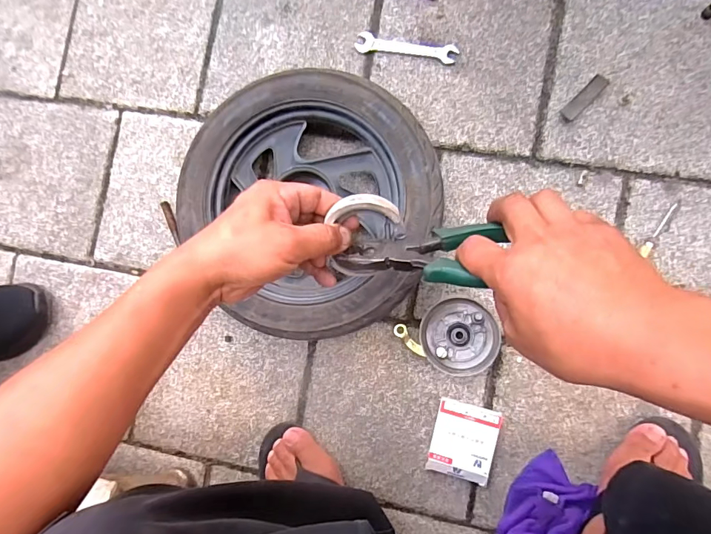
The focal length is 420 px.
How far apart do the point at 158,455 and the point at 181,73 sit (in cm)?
57.3

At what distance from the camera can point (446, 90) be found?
0.590 meters

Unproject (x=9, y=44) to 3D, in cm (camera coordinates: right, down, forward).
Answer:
(-55.2, -35.4, 67.4)

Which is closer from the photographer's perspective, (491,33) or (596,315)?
(596,315)

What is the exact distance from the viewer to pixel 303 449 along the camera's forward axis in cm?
56.8

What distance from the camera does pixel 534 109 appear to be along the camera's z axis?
0.572m

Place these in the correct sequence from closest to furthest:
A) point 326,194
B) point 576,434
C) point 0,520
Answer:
point 0,520, point 326,194, point 576,434

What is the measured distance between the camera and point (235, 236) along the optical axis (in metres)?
0.321

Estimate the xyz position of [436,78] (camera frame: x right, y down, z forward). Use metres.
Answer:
(0.114, -0.263, 0.592)

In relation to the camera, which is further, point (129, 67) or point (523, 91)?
point (129, 67)

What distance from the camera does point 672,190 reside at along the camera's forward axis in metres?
0.547

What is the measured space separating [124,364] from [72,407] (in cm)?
3.8

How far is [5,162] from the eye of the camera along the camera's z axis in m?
0.669

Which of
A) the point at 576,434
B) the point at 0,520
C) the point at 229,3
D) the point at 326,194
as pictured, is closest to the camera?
the point at 0,520

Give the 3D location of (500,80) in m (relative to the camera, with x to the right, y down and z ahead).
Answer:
(0.199, -0.256, 0.580)

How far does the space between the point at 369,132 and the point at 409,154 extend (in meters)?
0.064

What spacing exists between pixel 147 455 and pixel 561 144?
2.404ft

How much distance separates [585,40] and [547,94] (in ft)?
0.281

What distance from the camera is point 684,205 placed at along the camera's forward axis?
54.5cm

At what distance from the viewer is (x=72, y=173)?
0.654m

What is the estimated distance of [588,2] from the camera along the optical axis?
0.566 m

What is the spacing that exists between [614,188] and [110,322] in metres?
0.591
